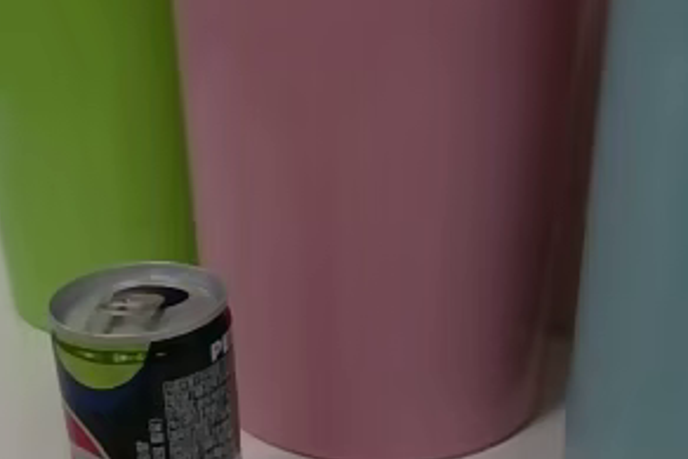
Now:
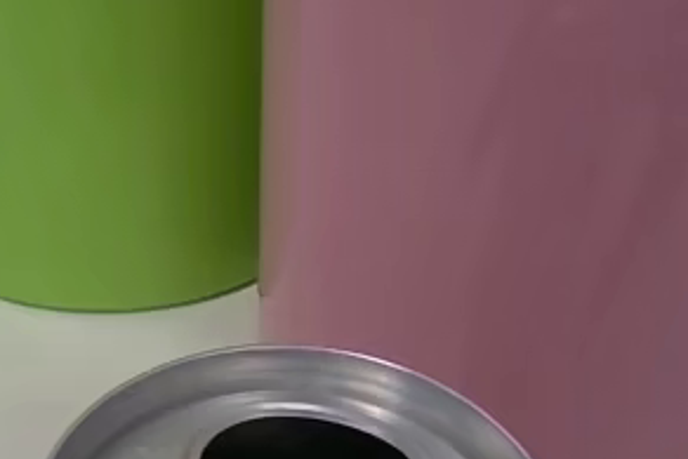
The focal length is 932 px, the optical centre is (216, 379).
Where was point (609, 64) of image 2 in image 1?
[301, 162]
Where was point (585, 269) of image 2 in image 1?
[316, 256]
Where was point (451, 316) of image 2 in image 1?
[269, 289]
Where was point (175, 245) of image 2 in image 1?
hidden
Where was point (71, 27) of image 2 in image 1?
[100, 171]
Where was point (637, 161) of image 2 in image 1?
[323, 203]
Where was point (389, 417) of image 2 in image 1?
[181, 282]
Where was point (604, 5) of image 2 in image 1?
[293, 139]
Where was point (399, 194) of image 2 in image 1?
[238, 231]
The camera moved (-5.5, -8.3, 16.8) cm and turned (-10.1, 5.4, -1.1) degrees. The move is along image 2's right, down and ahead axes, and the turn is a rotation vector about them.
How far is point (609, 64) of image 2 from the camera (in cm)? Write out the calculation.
In image 1: (301, 162)
Lens distortion: small
With the camera's turn undone = (301, 162) rotated by (10.1, -5.4, 1.1) degrees = (221, -18)
Shift in x = 221 - 609 = -388 px
Pixels from centre = 221 - 216 = 5 px
Depth = (focal length * move right - pixels from centre * move ahead) / shift = (932 * (-5.5) - 5 * 16.8) / (-388) = (-5126 - 84) / (-388) = -5210 / (-388) = 13.4 cm
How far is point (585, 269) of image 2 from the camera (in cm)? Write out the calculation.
In image 1: (316, 256)
Lens distortion: small
With the camera's turn undone = (316, 256) rotated by (10.1, -5.4, 1.1) degrees = (234, 85)
Shift in x = 234 - 585 = -351 px
Pixels from centre = 234 - 216 = 18 px
Depth = (focal length * move right - pixels from centre * move ahead) / shift = (932 * (-5.5) - 18 * 16.8) / (-351) = (-5126 - 302.4) / (-351) = -5428.4 / (-351) = 15.5 cm
